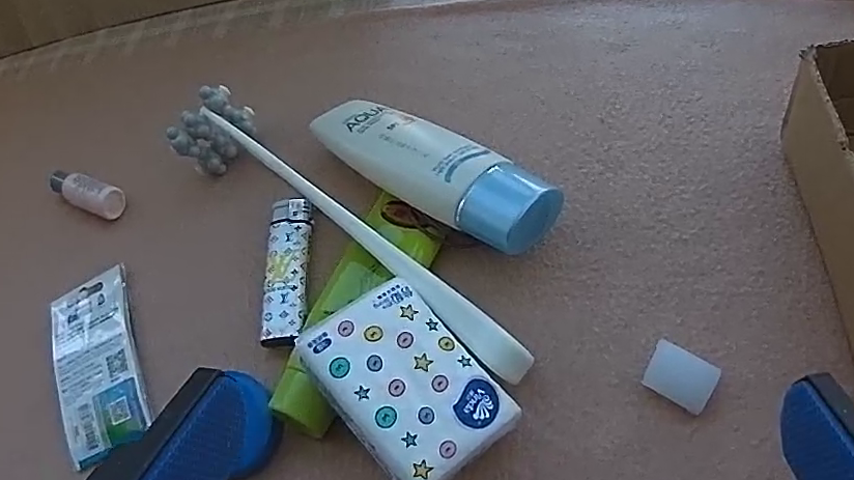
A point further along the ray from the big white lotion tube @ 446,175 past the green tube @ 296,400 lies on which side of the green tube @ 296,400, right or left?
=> left
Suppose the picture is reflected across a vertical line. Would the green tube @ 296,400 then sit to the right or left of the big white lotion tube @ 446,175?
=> right
